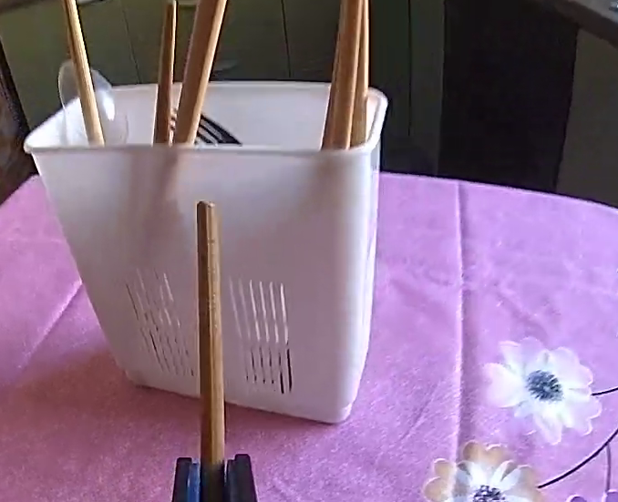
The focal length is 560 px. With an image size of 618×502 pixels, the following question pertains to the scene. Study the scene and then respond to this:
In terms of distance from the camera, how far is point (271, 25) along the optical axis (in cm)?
166.2

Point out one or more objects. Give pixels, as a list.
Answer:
- lighter wooden chopstick [209, 381]

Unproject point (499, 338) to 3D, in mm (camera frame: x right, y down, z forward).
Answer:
(120, 50, 333)

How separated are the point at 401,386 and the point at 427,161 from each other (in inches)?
64.72

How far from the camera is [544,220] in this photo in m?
0.436

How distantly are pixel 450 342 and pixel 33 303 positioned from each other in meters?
0.291

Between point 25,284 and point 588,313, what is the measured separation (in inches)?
16.21

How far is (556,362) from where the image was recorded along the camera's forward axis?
317 mm

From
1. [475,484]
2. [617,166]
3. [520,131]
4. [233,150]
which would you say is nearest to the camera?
[233,150]

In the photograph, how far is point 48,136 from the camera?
0.227 meters

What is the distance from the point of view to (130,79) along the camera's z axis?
1685 millimetres

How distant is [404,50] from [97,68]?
38.83 inches

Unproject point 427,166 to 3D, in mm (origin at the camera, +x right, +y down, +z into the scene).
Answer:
(407, -294, 1887)

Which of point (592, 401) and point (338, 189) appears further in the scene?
point (592, 401)

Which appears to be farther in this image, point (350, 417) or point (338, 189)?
point (350, 417)

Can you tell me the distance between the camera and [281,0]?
161.9 cm

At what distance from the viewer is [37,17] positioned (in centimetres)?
148.8

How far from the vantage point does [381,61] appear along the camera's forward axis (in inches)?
70.74
